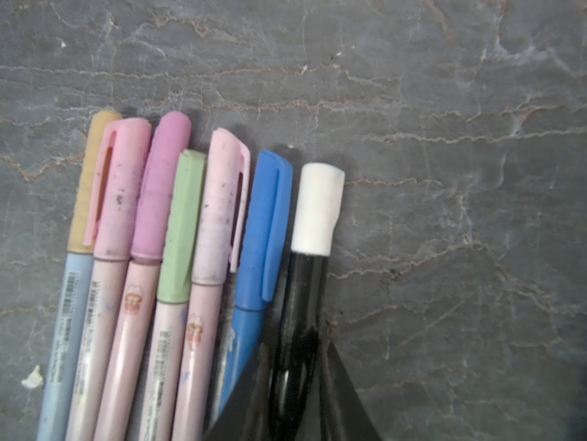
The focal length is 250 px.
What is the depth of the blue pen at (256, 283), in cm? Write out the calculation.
Physical span ~ 1.4 cm
Endpoints: (238, 280), (275, 287)
Apparent span = sqrt((275 - 238)**2 + (287 - 280)**2) = 38 px
Distance = focal length * physical span / apparent span = 250 * 1.4 / 38 = 9.2 cm
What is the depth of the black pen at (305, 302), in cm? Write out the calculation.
Physical span ~ 1.3 cm
Endpoints: (284, 300), (320, 305)
Apparent span = sqrt((320 - 284)**2 + (305 - 300)**2) = 36 px
Distance = focal length * physical span / apparent span = 250 * 1.3 / 36 = 9.0 cm
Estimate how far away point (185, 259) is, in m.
0.096
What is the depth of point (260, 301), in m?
0.092
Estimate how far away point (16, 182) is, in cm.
12.4
